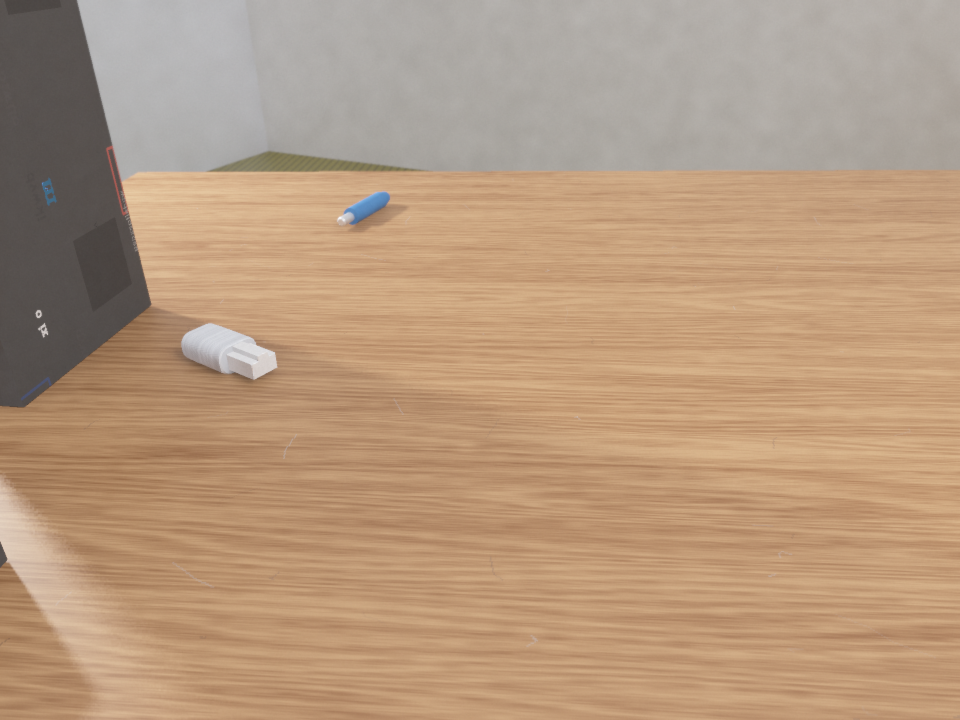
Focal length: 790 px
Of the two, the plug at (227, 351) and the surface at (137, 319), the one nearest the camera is the plug at (227, 351).
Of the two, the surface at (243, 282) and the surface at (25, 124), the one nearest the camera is the surface at (25, 124).
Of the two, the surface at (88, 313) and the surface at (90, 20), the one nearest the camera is the surface at (88, 313).
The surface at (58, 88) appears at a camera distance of 11.8 in.
